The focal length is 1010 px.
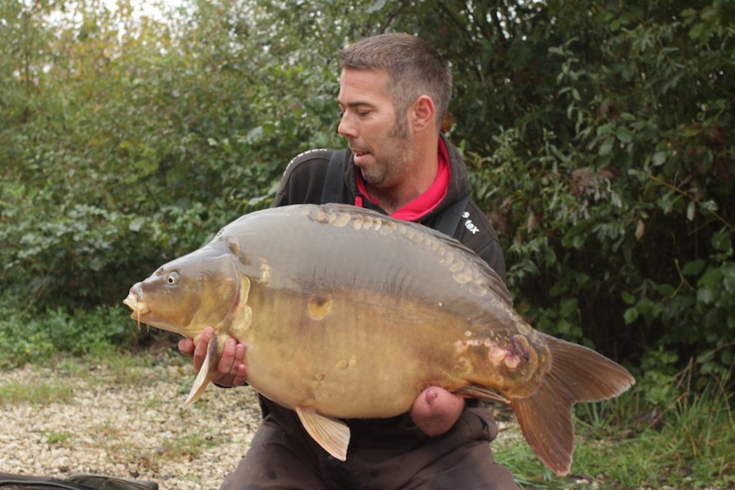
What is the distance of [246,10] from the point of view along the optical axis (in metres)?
5.80

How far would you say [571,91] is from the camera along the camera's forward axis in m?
4.10

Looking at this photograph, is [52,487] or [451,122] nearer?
[52,487]

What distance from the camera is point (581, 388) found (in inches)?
74.5

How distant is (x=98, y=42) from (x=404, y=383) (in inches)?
235

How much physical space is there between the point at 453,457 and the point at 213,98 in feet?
12.0

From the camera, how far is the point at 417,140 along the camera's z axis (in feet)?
7.47

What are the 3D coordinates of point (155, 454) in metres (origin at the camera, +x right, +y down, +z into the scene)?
(-0.73, 0.72, 3.47)

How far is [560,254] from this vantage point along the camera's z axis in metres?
4.21

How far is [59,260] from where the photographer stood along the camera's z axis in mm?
5252

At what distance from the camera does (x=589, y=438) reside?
3742 millimetres

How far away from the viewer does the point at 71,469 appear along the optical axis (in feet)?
10.8

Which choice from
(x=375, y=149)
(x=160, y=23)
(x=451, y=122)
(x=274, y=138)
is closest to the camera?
(x=375, y=149)

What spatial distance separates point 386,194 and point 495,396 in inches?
25.0

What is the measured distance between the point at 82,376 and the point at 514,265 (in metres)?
2.00

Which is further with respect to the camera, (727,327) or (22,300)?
(22,300)

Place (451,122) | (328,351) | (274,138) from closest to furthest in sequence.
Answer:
(328,351) < (451,122) < (274,138)

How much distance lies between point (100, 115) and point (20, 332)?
4.66 feet

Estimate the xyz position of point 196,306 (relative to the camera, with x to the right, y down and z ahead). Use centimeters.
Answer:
(-30, 11, 176)

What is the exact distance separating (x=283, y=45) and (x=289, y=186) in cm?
308

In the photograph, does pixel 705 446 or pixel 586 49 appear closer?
pixel 705 446

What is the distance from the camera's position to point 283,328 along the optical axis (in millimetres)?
1780

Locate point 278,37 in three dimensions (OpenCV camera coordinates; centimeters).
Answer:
(-46, -106, 520)
